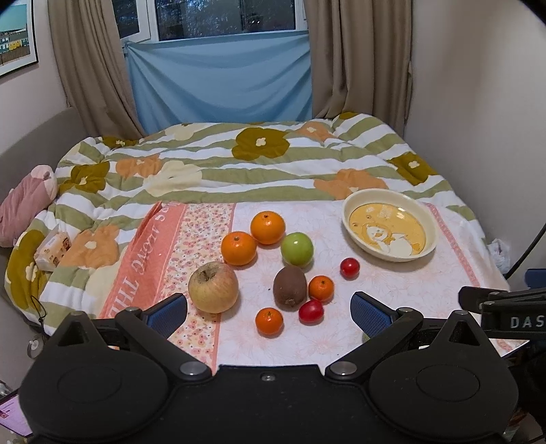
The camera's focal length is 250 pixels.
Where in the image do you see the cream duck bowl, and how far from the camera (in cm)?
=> (430, 227), 42.8 centimeters
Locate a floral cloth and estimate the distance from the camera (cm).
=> (324, 342), 31.4 centimeters
